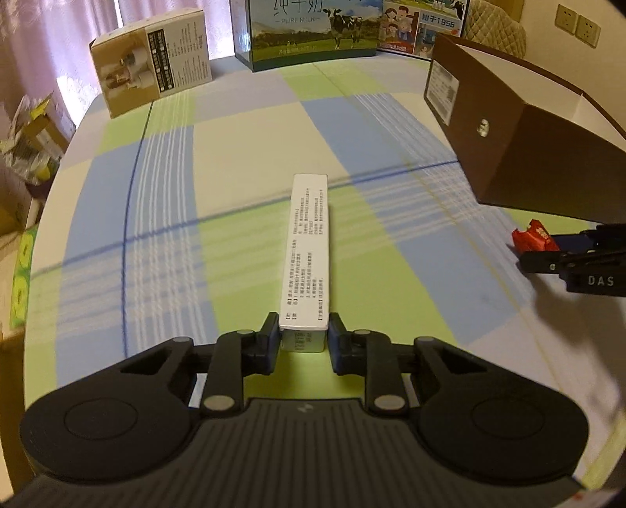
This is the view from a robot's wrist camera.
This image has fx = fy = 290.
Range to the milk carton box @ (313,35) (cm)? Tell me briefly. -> The milk carton box @ (313,35) has a depth from the camera of 42.3cm.
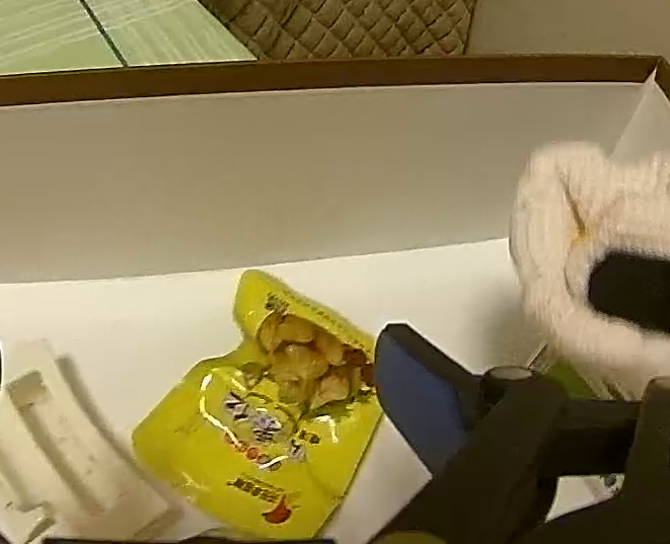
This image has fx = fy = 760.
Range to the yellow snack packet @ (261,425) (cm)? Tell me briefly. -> The yellow snack packet @ (261,425) has a depth from the camera of 27.2cm.
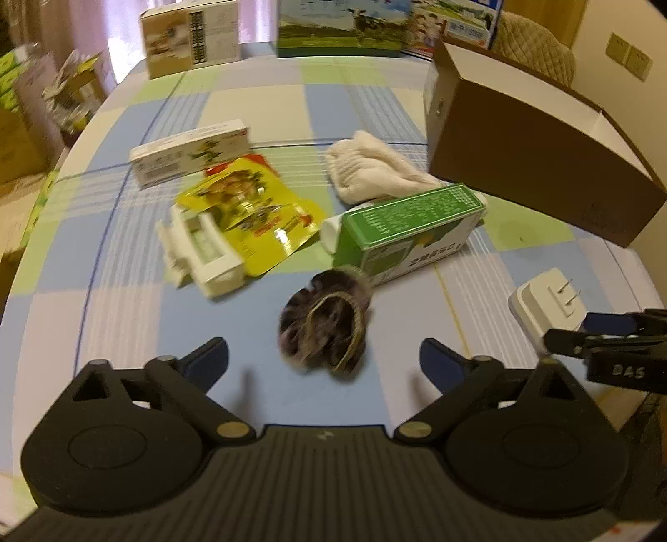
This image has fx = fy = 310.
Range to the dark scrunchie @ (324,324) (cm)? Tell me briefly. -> The dark scrunchie @ (324,324) has a depth from the camera of 16.8cm.
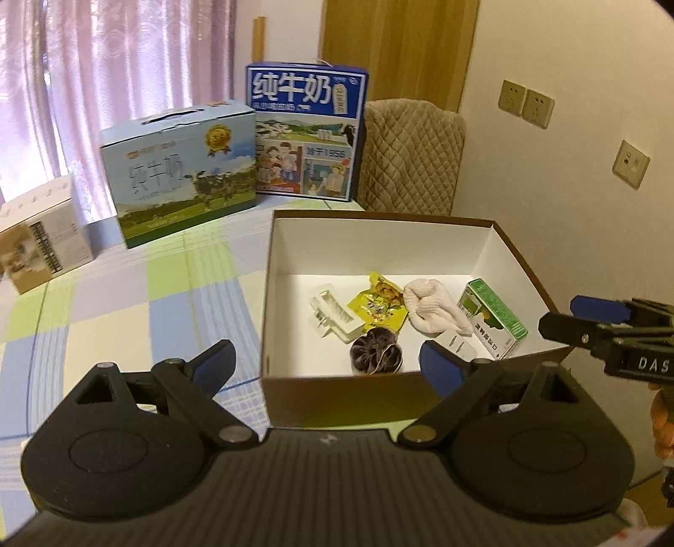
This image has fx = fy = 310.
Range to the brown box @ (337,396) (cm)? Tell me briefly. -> The brown box @ (337,396) has a depth from the camera of 25.8cm.
